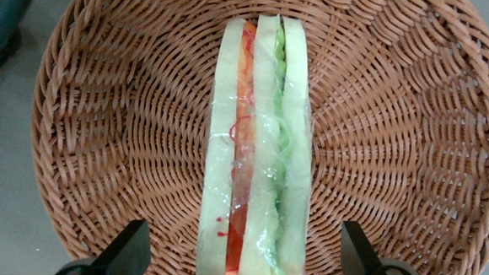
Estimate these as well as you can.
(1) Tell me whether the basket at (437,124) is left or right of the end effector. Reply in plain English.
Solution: From the hand's current position, the basket at (437,124) is to the right.
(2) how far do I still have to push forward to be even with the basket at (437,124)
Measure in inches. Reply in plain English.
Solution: For the fingertips to be even with the basket at (437,124), the arm must advance 2.1 inches.
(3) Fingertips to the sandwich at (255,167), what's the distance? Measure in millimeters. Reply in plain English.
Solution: The separation between the fingertips and the sandwich at (255,167) measures 36 millimeters.
